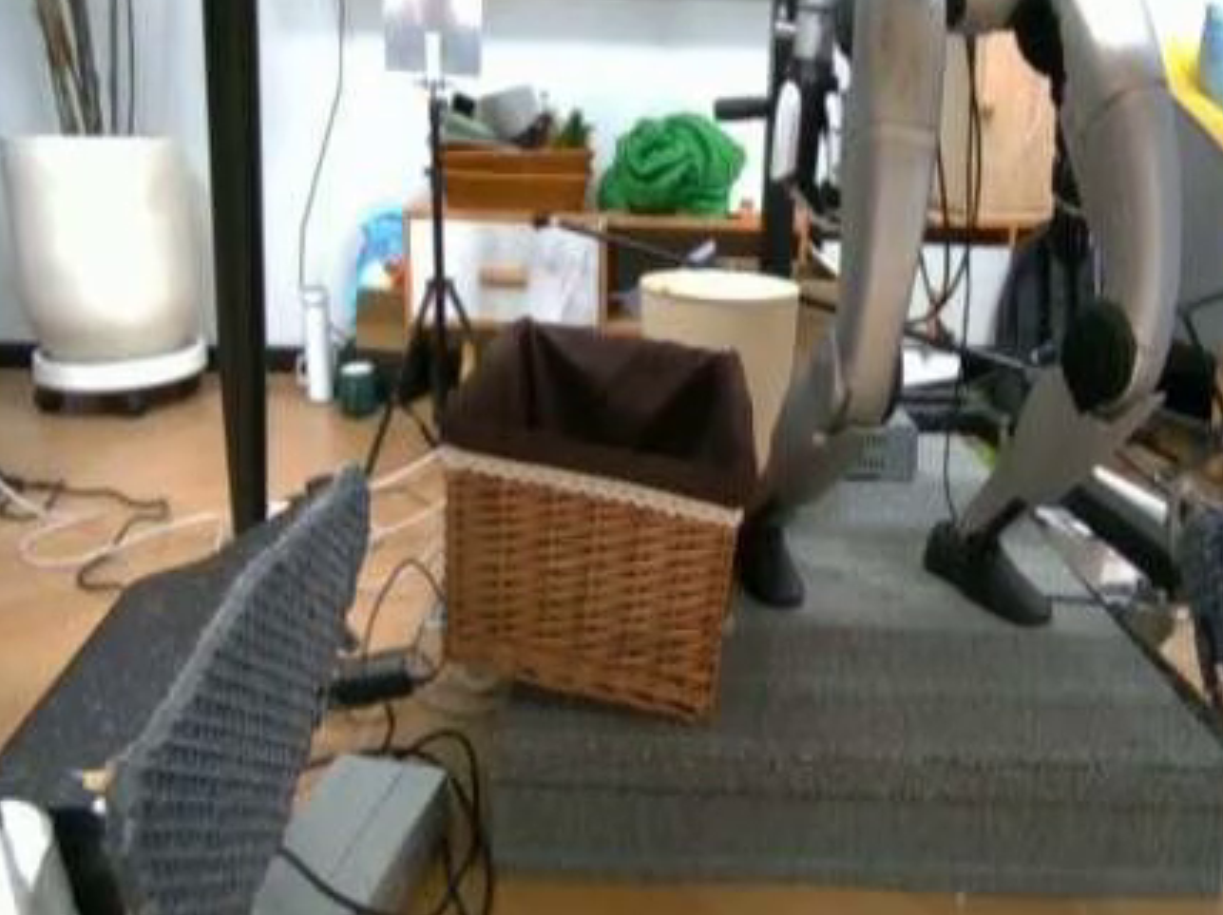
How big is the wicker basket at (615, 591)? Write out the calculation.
Actual size ≈ 28.7 cm
Endpoints: (447, 557), (726, 615)
Size in the image = √((726 - 447)² + (615 - 557)²) = 285 px
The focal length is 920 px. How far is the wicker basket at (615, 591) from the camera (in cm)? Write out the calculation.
Distance from the camera = focal length × actual size / size in the image = 920 × 28.7 / 285 = 92.6 cm
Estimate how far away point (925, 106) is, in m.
0.955
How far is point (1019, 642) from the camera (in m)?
1.132
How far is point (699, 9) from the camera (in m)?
2.438
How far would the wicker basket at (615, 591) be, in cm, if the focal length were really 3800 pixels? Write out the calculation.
Distance from the camera = focal length × actual size / size in the image = 3800 × 28.7 / 285 = 382.7 cm
